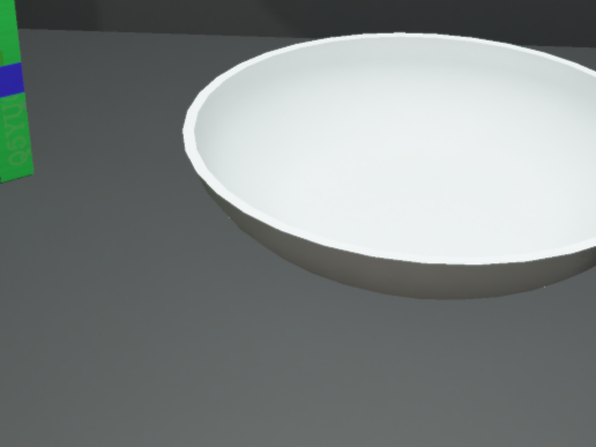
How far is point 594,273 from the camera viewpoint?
0.33m

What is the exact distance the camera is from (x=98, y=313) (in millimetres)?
312

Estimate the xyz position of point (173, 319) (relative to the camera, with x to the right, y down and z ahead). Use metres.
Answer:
(-0.032, 0.025, 0.311)

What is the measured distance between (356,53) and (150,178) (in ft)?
0.26

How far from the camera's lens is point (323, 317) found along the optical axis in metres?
0.31

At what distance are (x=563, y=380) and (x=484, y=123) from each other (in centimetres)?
11.8

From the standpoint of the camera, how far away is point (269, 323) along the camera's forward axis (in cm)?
31.0

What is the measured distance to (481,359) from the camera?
298mm

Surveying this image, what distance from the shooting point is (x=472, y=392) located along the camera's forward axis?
11.31 inches

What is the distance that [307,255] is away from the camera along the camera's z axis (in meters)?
0.29

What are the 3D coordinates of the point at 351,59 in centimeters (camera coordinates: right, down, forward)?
(1.8, -5.4, 39.0)

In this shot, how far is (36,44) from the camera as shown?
0.46 m

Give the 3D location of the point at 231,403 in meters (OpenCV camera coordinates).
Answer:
(-0.016, 0.043, 0.282)

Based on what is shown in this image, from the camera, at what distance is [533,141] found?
376 millimetres
